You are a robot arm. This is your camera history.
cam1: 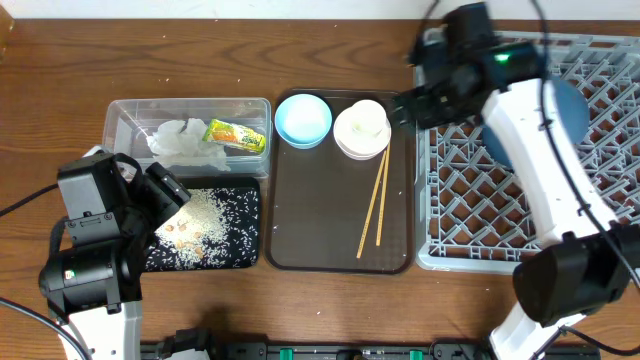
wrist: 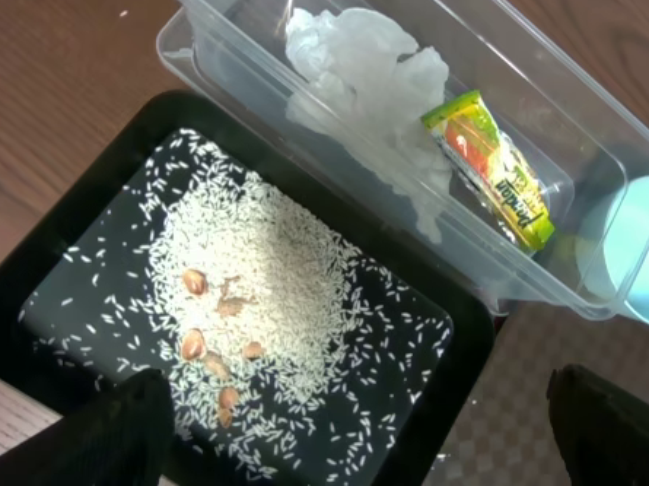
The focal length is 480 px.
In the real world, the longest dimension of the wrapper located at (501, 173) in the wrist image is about 13 cm.
